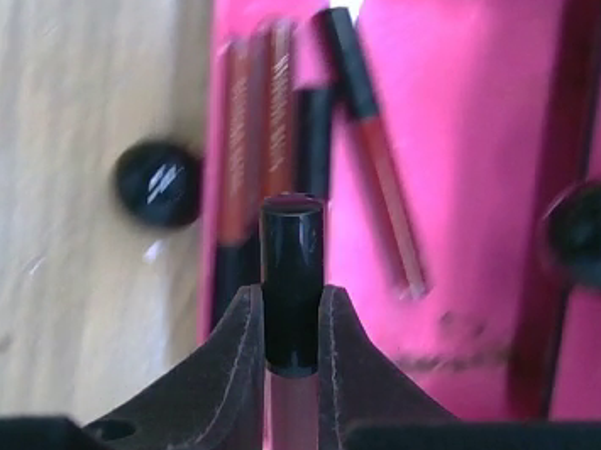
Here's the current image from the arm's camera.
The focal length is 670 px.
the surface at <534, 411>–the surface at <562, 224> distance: 0.114 m
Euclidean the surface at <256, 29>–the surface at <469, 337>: 0.138 m
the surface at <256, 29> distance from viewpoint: 0.221 m
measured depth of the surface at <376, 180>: 0.228 m
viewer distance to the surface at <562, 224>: 0.163 m
